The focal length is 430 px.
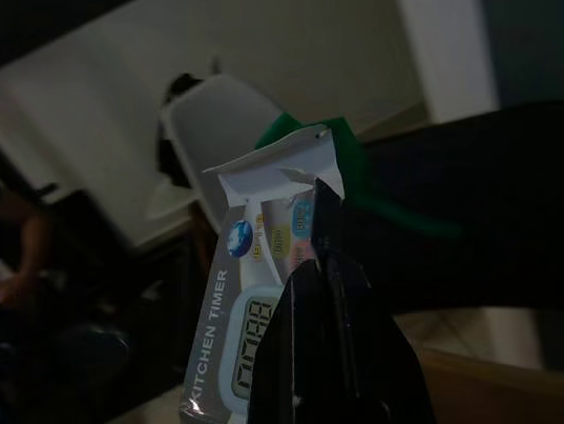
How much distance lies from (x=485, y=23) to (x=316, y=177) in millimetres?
326

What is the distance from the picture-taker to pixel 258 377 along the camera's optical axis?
0.077 meters

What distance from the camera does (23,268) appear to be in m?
1.098

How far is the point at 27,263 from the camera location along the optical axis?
1.115m

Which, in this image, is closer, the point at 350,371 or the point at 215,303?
the point at 350,371

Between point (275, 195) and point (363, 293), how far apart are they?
0.279ft

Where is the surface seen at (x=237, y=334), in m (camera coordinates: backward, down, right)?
(-0.150, 0.042, -0.015)

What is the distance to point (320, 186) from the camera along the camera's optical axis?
0.148m

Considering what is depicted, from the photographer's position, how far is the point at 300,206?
15.1 cm

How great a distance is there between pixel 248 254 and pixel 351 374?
0.314 feet

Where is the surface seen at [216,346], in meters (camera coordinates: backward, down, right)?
(-0.155, 0.048, -0.023)

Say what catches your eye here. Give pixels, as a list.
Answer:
- person [1,266]

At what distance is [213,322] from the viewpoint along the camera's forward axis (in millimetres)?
162

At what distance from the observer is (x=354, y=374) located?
0.070 meters

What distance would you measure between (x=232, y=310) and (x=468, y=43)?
0.386 m

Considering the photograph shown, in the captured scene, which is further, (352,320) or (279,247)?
(279,247)

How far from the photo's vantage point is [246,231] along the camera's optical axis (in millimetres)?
169

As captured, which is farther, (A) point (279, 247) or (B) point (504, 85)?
(B) point (504, 85)
